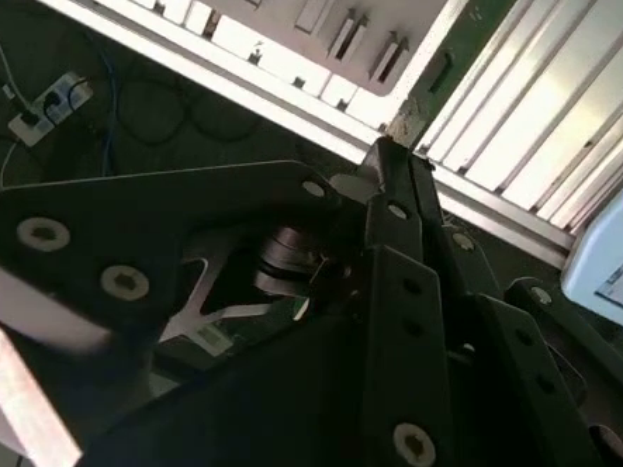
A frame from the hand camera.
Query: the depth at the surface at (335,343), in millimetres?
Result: Roughly 84 millimetres
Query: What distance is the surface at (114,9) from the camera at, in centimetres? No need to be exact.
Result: Roughly 43 centimetres
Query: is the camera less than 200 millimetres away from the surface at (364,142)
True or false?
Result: False
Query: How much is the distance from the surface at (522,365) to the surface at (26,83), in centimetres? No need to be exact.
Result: Roughly 152 centimetres
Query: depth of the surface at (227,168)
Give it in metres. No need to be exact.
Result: Roughly 0.11 metres
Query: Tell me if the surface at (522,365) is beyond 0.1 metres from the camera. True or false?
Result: False
